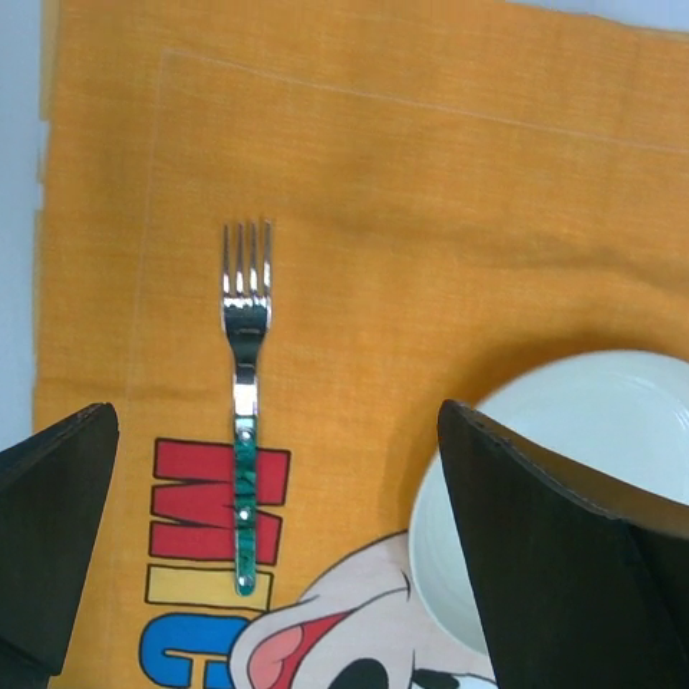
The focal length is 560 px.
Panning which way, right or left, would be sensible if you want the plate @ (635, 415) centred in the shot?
right
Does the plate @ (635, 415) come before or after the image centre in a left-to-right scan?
after
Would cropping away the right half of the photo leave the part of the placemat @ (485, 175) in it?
no
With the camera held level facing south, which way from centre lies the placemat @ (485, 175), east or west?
west
